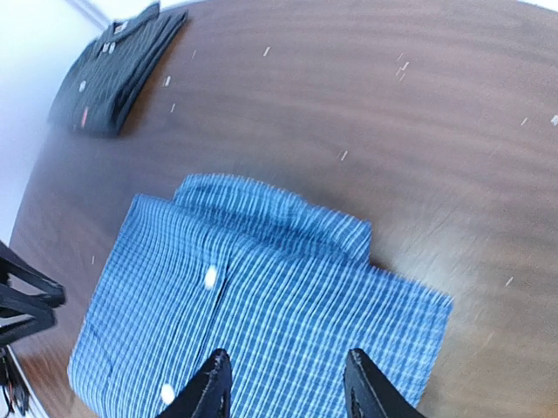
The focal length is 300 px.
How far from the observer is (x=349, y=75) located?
0.769 ft

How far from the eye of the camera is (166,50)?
0.36 meters

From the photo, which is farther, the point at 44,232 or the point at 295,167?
the point at 44,232

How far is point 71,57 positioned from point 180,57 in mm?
420

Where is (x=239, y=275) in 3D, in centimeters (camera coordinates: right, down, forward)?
(-2.7, 4.2, 17.9)

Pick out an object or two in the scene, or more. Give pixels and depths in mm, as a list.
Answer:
- dark charcoal shirt [114, 70]: 355 mm

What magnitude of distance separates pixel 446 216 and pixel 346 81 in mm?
139

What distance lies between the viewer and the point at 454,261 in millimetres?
166

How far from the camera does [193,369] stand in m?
0.17

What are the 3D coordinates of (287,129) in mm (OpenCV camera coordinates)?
(3, -65, 241)

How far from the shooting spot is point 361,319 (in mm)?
151

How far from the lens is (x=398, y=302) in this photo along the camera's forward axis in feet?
0.49

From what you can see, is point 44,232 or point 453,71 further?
point 44,232

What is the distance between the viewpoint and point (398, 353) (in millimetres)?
138

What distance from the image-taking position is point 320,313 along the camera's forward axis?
157 millimetres

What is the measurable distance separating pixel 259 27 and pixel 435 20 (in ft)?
0.64

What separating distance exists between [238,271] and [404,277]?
10.6 cm

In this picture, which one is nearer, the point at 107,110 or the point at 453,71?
the point at 453,71
